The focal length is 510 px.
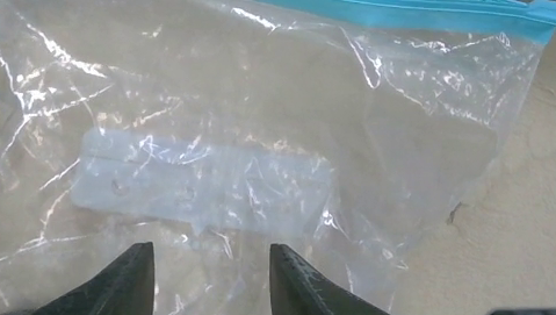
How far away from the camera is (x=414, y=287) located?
0.844ft

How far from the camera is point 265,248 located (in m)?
0.248

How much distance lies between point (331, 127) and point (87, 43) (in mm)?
132

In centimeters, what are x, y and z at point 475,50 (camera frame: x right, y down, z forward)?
(10.1, -5.6, 27.0)

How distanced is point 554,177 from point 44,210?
0.843 ft

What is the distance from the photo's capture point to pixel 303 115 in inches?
10.18

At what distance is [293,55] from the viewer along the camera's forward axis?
10.30 inches

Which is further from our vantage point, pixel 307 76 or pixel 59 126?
pixel 307 76

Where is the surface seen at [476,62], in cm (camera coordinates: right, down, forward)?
(10.2, -5.0, 27.1)

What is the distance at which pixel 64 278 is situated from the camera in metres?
0.233

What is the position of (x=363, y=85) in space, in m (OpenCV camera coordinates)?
(0.043, -0.037, 0.265)

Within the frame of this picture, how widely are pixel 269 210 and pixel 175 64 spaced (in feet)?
0.287

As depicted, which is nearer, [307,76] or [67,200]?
[67,200]

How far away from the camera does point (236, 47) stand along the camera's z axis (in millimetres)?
258

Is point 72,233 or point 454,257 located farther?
point 454,257

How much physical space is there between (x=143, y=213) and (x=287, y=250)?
125mm

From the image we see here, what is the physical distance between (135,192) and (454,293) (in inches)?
6.42

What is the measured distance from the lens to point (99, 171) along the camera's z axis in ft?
0.788

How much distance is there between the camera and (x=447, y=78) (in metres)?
0.271

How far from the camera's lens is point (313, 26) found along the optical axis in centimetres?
26.5

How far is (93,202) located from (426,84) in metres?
0.179
